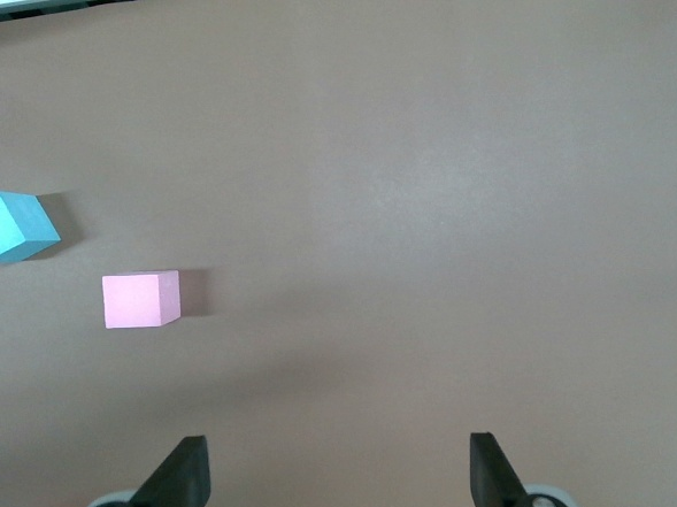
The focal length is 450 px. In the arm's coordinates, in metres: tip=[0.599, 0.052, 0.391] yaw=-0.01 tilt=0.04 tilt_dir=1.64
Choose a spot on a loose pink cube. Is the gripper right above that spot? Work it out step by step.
Loose pink cube: at (139, 299)
Where the gripper would land: (360, 302)
Error right in the image ~ -0.243 m
Error up in the image ~ 0.015 m
Image right, in the arm's axes = (cos(yaw), sin(yaw)) = (cos(-0.01), sin(-0.01)) = (1.000, -0.010)
Image up, in the arm's axes = (-sin(yaw), cos(yaw)) = (0.010, 1.000)
Move = error right * image right + error up * image up = -0.243 * (1.000, -0.010) + 0.015 * (0.010, 1.000) = (-0.243, 0.017) m
New position = tip + move = (0.599, 0.052) + (-0.243, 0.017) = (0.356, 0.069) m
Length of the move = sqrt((-0.243)**2 + 0.017**2) = 0.244 m
Lined up (within 0.02 m)? 0.244 >= 0.02, so no
